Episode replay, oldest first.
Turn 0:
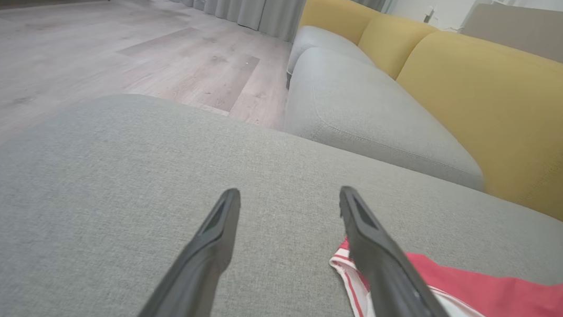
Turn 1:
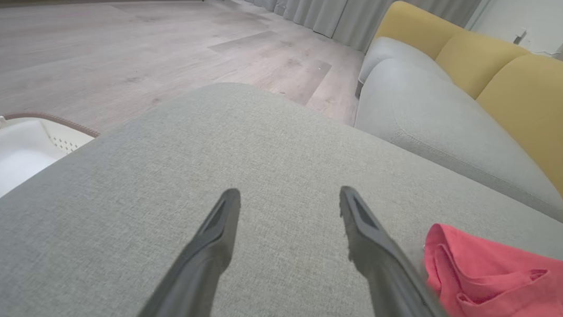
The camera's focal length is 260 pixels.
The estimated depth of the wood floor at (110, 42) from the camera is 128.9 centimetres.
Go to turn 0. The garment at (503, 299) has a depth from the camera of 23.3 centimetres.
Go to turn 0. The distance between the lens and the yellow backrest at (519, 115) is 72.3 centimetres.
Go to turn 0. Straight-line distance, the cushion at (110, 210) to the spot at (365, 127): 59.5 centimetres.
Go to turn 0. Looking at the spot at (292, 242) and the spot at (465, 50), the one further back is the spot at (465, 50).
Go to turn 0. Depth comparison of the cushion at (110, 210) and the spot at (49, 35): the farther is the spot at (49, 35).
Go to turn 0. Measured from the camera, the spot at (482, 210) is 40.9 centimetres away.
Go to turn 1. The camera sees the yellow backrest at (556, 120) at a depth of 86.2 centimetres.
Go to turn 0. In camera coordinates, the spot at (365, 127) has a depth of 67.1 centimetres.
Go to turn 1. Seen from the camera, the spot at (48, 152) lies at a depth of 55.3 centimetres.
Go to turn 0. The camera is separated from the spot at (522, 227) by 40.7 centimetres.
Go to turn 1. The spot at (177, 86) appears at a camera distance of 114.3 centimetres.
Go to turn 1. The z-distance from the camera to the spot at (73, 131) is 55.1 centimetres.
